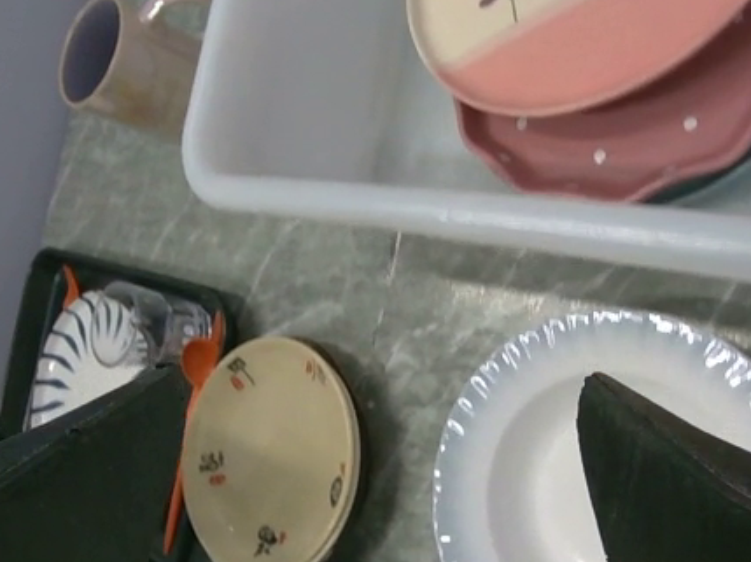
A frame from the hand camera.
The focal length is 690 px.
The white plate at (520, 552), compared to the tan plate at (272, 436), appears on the right side in the image.
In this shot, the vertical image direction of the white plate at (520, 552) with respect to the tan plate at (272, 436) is down.
